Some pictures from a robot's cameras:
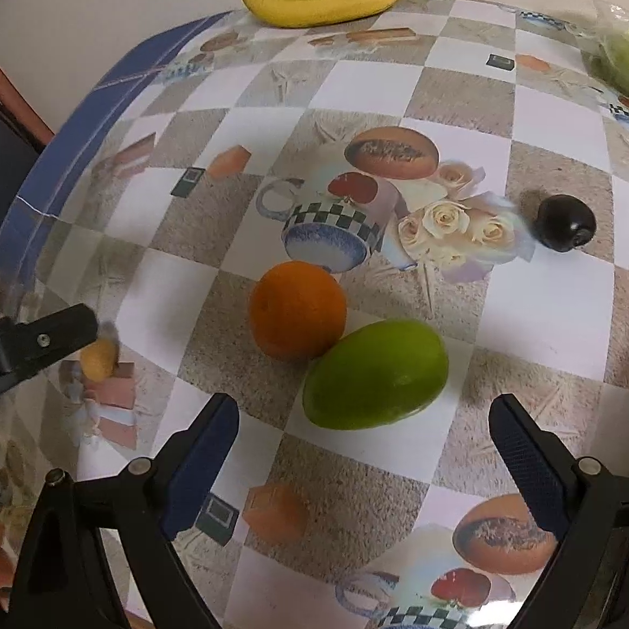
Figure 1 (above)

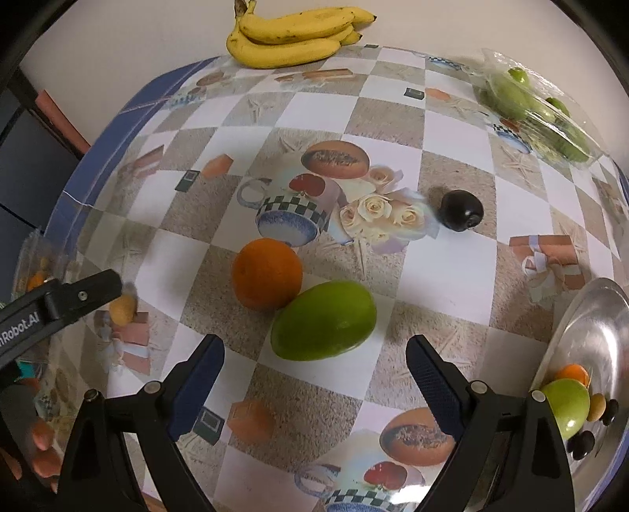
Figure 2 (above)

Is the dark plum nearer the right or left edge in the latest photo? right
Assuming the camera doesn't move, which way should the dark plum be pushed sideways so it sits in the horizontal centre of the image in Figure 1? left
